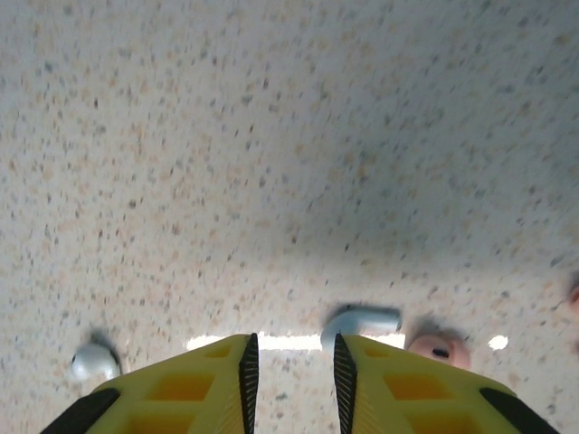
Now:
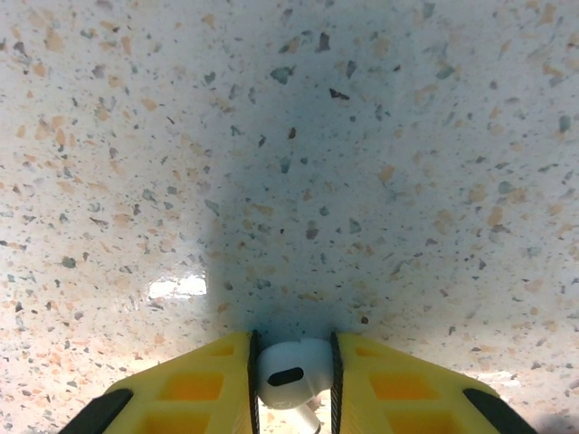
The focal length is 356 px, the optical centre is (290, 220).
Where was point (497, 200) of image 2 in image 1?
[360, 161]
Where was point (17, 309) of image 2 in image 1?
[99, 235]
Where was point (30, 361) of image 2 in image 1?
[99, 271]
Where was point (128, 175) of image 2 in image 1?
[169, 153]
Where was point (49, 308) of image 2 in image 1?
[116, 234]
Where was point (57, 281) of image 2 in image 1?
[124, 216]
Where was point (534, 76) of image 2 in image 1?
[367, 96]
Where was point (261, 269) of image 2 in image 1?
[235, 206]
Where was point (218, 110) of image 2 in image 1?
[216, 118]
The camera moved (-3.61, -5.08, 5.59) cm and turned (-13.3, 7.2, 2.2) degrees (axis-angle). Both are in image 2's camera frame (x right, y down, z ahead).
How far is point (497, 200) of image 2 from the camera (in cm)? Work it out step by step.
Same point in image 1: (360, 161)
Lens distortion: small
With the camera's turn undone = (360, 161) rotated by (13.3, -7.2, -2.2) degrees = (313, 71)
Shift in x = 313 - 497 = -184 px
Pixels from centre = 313 - 290 = 23 px
Depth = (focal length × move right - pixels from centre × move ahead) / shift = (356 × (-3.61) - 23 × 5.59) / (-184) = (-1285.16 - 128.57) / (-184) = -1413.73 / (-184) = 7.7 cm
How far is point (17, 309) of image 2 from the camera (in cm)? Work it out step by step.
Same point in image 1: (99, 235)
Lens distortion: small
With the camera's turn undone = (99, 235) rotated by (13.3, -7.2, -2.2) degrees = (32, 158)
Shift in y = 158 - 309 = -151 px
Pixels from centre = 158 - 220 = -62 px
Depth = (focal length × move down - pixels from centre × move ahead) / shift = (356 × (-5.08) - (-62) × 5.59) / (-151) = (-1808.48 - (-346.58)) / (-151) = -1461.9 / (-151) = 9.7 cm
